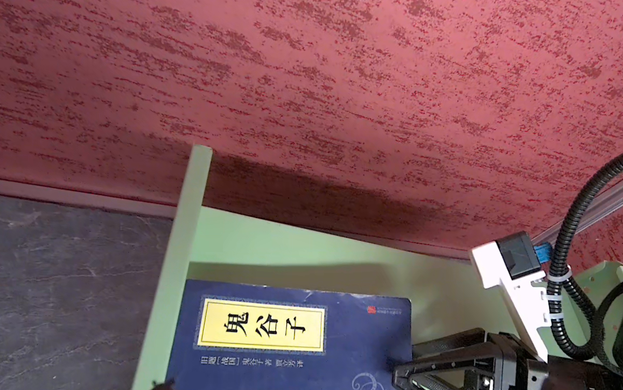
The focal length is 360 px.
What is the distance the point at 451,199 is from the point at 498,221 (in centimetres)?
17.1

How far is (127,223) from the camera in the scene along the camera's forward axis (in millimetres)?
594

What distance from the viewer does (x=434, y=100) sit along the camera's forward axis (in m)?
0.487

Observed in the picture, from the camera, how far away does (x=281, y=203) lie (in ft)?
2.207

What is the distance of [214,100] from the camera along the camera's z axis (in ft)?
1.575

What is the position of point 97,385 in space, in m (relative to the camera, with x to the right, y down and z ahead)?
(-0.252, 0.214, 0.473)

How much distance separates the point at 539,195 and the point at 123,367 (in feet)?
2.499

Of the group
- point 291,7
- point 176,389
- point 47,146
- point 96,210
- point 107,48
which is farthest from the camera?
point 96,210

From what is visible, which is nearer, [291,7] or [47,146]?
[291,7]

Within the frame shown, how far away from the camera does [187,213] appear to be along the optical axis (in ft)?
0.757

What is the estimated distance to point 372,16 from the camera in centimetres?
39.3

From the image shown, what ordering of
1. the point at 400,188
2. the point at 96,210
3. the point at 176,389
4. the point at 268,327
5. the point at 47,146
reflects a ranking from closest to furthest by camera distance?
1. the point at 176,389
2. the point at 268,327
3. the point at 47,146
4. the point at 96,210
5. the point at 400,188

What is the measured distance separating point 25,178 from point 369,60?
1.734ft

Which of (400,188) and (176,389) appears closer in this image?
(176,389)

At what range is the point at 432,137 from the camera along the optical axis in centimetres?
54.6

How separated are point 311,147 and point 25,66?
0.339m

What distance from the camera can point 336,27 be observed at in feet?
1.319

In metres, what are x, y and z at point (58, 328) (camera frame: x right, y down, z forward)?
(-0.306, 0.154, 0.492)

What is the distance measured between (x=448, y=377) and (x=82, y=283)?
18.79 inches

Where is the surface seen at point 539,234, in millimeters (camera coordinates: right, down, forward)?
(567, 91, 834)

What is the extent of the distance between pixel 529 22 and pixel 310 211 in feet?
1.469

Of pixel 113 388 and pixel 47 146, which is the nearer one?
pixel 113 388

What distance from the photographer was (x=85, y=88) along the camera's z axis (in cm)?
46.5
